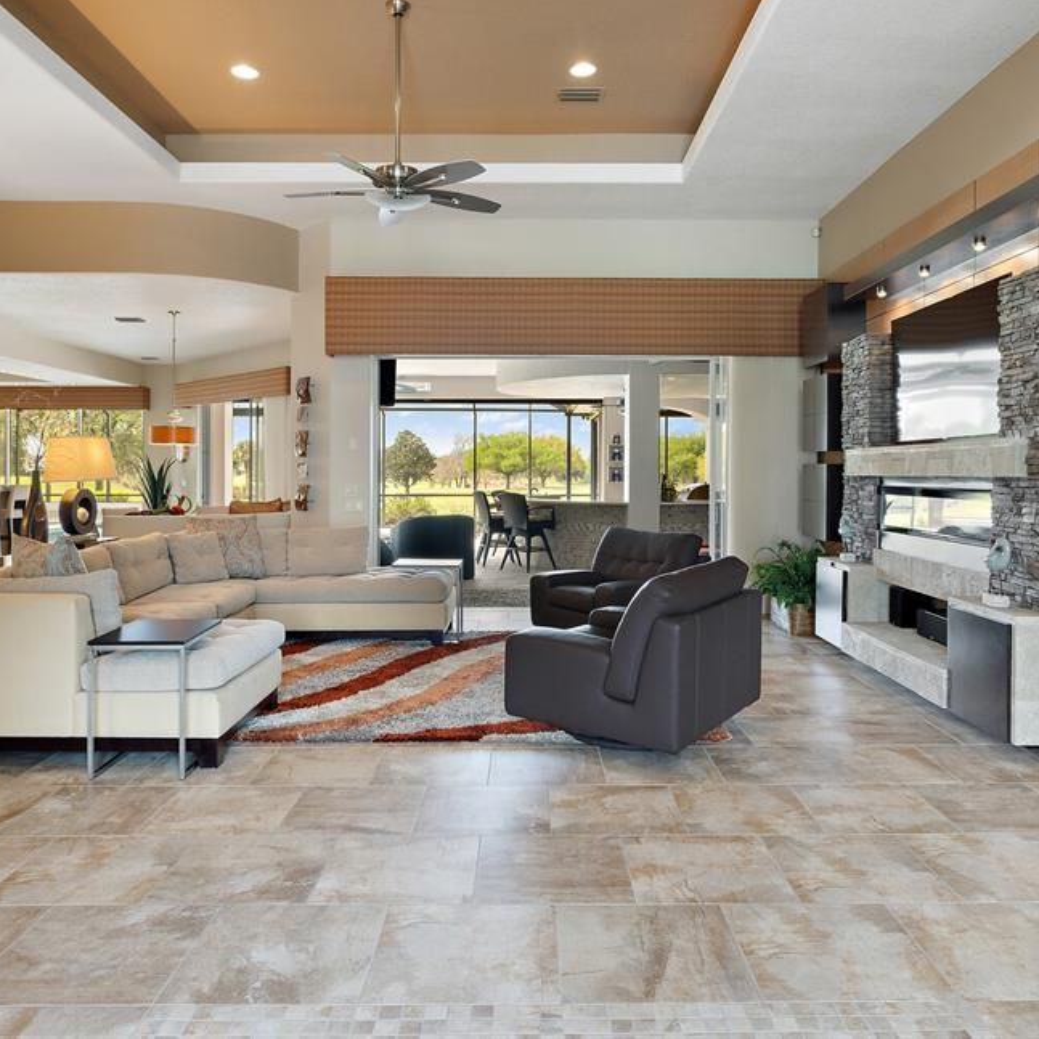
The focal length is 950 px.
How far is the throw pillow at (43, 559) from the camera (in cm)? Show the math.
Edge pixels: (8, 568), (87, 568)
Real span ≈ 34.9 cm
Span in the image = 87 - 8 = 79 px
Depth = focal length · real span / span in the image = 950 · 34.9 / 79 = 419.7 cm
